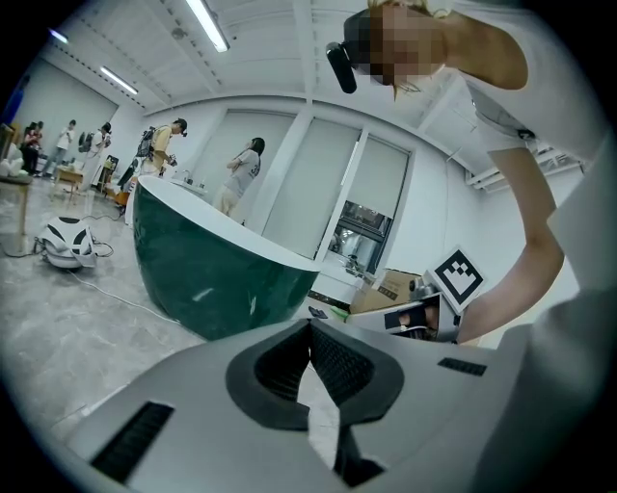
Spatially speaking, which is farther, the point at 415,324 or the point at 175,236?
the point at 175,236

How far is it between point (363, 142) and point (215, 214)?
87.28 inches

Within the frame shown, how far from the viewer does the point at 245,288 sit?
1.639 ft

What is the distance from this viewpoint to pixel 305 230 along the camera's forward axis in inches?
78.08

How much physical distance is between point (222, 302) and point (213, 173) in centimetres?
257.5

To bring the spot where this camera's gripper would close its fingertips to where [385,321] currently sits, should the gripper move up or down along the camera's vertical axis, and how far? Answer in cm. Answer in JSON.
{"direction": "down", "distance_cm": 4.2}

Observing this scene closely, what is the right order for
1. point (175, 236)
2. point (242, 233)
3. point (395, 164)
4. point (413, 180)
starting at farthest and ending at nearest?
point (395, 164)
point (413, 180)
point (242, 233)
point (175, 236)

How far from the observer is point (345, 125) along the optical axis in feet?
6.36

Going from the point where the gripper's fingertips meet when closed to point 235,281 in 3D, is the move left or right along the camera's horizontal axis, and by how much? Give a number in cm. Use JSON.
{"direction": "left", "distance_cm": 27.0}

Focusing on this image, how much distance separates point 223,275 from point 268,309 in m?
0.22

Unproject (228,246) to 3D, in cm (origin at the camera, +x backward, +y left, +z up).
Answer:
(-47.0, 27.3, 0.2)

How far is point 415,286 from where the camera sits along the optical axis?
0.627ft

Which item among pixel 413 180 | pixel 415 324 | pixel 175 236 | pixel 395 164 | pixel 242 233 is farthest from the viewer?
pixel 395 164

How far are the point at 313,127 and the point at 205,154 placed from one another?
205.5 cm

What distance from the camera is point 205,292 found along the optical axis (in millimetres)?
501

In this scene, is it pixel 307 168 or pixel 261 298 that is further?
pixel 307 168

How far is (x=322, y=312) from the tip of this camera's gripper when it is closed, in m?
1.48

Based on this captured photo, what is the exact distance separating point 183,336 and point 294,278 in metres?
0.64

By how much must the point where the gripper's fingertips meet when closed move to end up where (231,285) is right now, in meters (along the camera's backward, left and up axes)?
(-0.384, 0.288, -0.092)

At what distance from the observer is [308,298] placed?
176.8cm

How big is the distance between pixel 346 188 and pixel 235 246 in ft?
5.82

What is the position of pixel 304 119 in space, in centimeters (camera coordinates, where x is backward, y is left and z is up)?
(-188.7, 5.3, 203.1)

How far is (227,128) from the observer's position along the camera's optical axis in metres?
2.14

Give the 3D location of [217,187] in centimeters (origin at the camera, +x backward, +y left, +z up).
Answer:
(-212.6, 152.0, 100.4)

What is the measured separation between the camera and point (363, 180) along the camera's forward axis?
1.95m

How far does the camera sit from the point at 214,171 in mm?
2135

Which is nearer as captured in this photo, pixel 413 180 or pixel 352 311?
pixel 352 311
